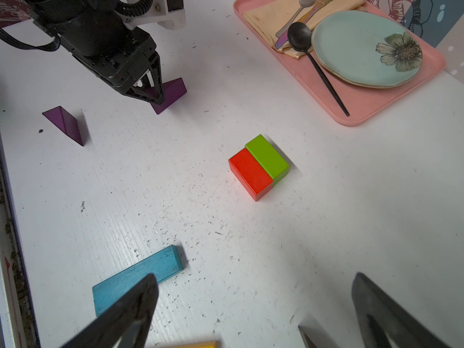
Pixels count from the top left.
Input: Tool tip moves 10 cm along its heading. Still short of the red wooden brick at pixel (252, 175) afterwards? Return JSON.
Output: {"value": true}
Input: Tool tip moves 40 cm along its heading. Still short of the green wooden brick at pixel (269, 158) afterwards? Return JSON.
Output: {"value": false}
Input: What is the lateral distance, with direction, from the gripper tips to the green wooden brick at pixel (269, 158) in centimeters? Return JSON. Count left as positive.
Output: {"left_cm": -1.6}
